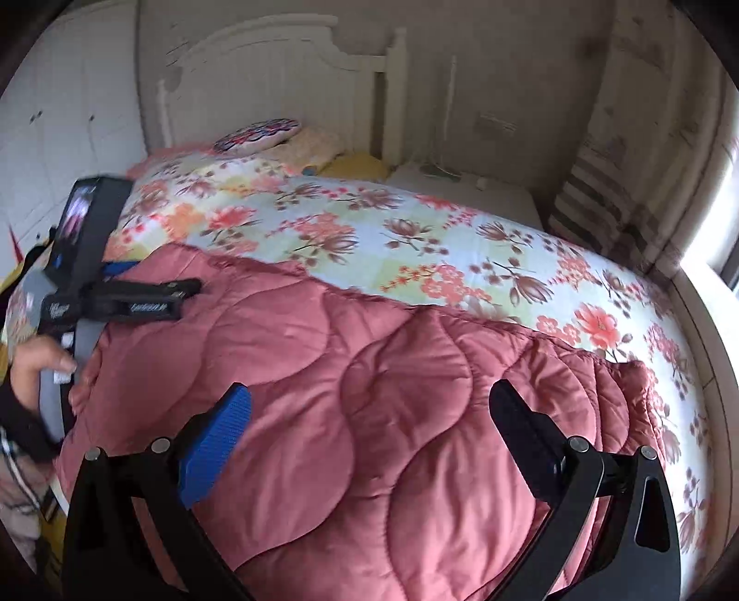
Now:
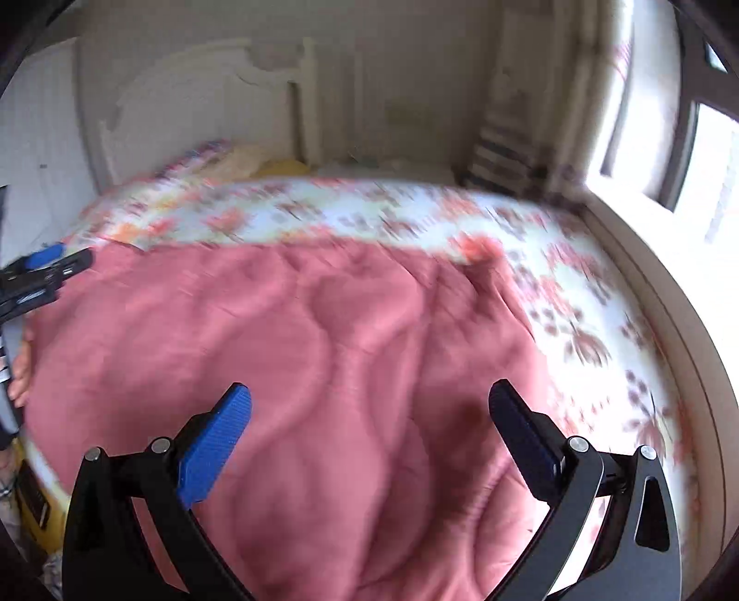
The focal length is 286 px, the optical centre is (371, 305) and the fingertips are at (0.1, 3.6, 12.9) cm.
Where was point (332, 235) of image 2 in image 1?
[462, 283]
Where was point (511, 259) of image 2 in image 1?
[623, 342]
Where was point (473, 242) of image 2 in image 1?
[595, 320]
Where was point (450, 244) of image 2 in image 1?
[578, 320]
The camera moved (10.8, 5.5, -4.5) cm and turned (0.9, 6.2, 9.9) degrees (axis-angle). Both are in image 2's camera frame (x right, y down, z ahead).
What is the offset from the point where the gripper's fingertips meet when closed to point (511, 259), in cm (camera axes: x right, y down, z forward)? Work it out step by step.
Match in image 1: (623, 342)
Lens distortion: too large to triangulate
Depth by eye: about 31.5 cm
Right of the camera: about 17.0 cm
Down from the camera: about -5.6 cm
From the fingertips = (right, down, depth) - fingertips = (17.0, -5.6, 31.5) - (0.1, 3.6, 12.9) = (16.9, -9.2, 18.6) cm
Is that point where the fingertips would close? no
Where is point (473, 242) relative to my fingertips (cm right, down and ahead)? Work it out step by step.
Match in image 1: (595, 320)
Lens distortion: too large to triangulate
Depth by eye: about 33.8 cm
Right of the camera: about 12.8 cm
Down from the camera: about -7.9 cm
From the fingertips = (right, down, depth) - fingertips = (12.8, -7.9, 33.8) - (0.1, 3.6, 12.9) = (12.7, -11.5, 20.9) cm
Is that point where the fingertips would close? no
